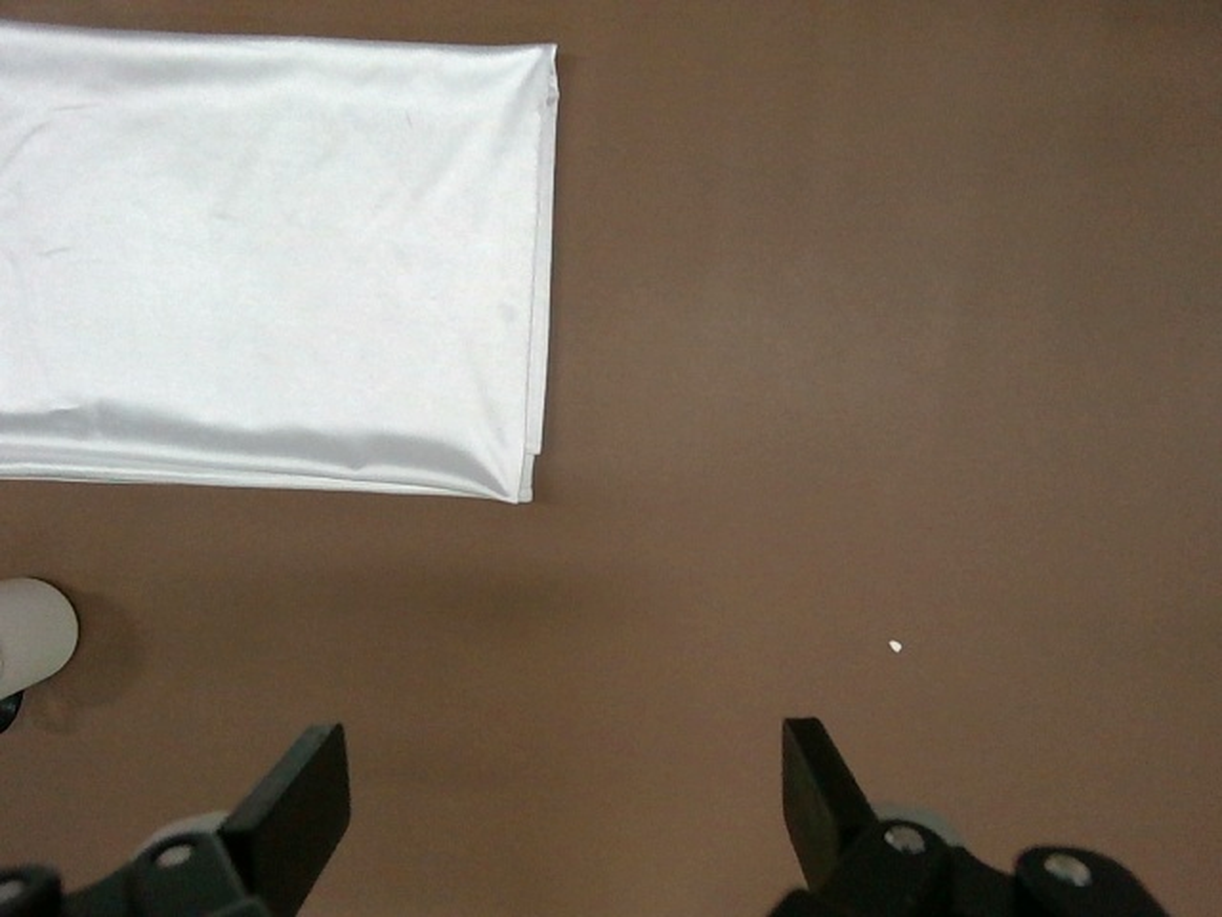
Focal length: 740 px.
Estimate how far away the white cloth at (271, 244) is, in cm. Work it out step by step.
Actual size ~ 34.9 cm
Edge pixels: (262, 485), (279, 39)
Apparent size = sqrt((279 - 262)**2 + (485 - 39)**2) = 446 px
Depth = focal length * actual size / apparent size = 740 * 34.9 / 446 = 57.9 cm
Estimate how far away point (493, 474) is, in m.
0.58
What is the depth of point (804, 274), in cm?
57.3
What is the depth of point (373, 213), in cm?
57.7
